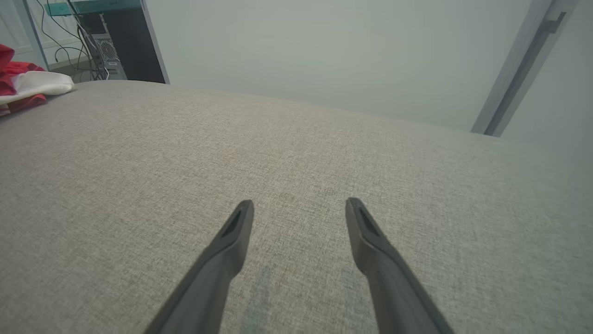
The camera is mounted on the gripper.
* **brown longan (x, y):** not visible
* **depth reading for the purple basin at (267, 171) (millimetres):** no purple basin visible
* **depth reading for the point at (492, 35) (millimetres):** 434
* **pale wall position in the image:** (324, 51)
* **camera-nearest of the point at (94, 186) and the point at (117, 313):** point at (117, 313)
